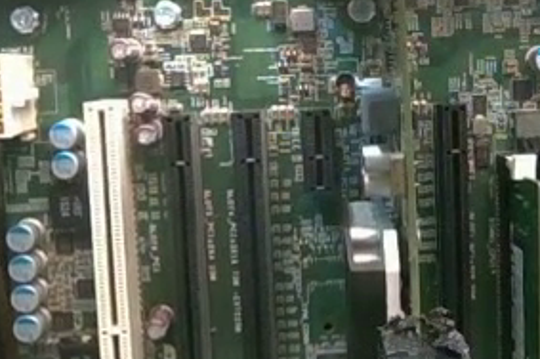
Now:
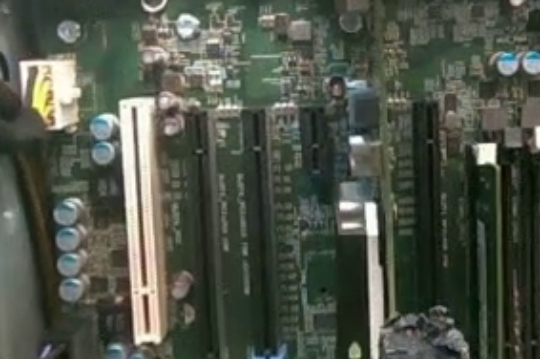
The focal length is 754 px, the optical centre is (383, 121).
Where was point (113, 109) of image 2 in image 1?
[77, 113]
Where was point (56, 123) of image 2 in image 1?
[5, 130]
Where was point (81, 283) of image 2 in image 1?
[39, 320]
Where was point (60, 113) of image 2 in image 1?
[10, 118]
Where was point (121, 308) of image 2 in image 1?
[88, 349]
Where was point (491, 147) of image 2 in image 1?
[530, 159]
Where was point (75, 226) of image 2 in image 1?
[32, 252]
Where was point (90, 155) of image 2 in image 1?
[50, 168]
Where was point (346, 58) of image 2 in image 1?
[355, 52]
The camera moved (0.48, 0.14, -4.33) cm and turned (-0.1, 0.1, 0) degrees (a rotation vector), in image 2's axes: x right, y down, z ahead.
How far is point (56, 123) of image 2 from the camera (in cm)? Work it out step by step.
Match in image 1: (5, 130)
Lens distortion: small
Corrected for the turn = (5, 130) rotated by (0.1, -0.1, 0) degrees = (3, 129)
Shift in x = 3 - 56 = -53 px
Pixels from centre = 3 - 383 = -380 px
Depth = (focal length * move right - pixels from centre * move ahead) / shift = (754 * 0.48 - (-380) * (-4.33)) / (-53) = (361.92 - 1645.4) / (-53) = -1283.48 / (-53) = 24.2 cm
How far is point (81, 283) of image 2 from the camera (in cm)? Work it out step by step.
Match in image 1: (39, 320)
Lens distortion: small
Corrected for the turn = (39, 320) rotated by (0.1, -0.1, 0) degrees = (38, 319)
Shift in x = 38 - 81 = -43 px
Pixels from centre = 38 - 383 = -345 px
Depth = (focal length * move right - pixels from centre * move ahead) / shift = (754 * 0.48 - (-345) * (-4.33)) / (-43) = (361.92 - 1493.85) / (-43) = -1131.93 / (-43) = 26.3 cm
